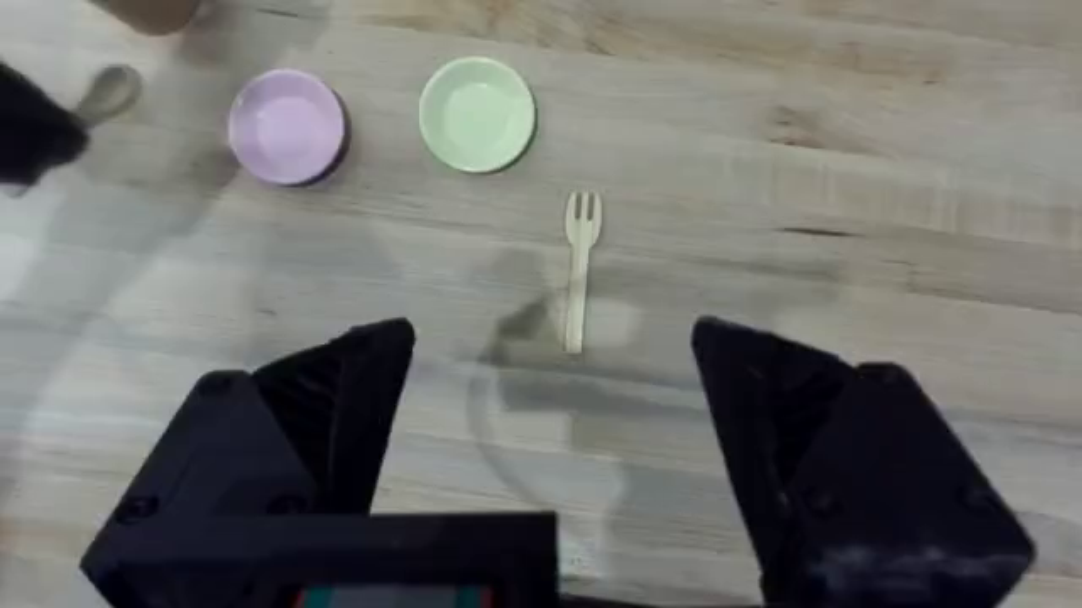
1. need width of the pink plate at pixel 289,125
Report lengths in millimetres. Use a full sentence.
Side to side, the width of the pink plate at pixel 289,125 is about 85 millimetres.
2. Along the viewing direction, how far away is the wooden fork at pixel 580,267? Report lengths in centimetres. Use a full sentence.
The wooden fork at pixel 580,267 has a depth from the camera of 43.0 centimetres.
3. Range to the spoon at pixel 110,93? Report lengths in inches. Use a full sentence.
The spoon at pixel 110,93 has a depth from the camera of 17.2 inches.
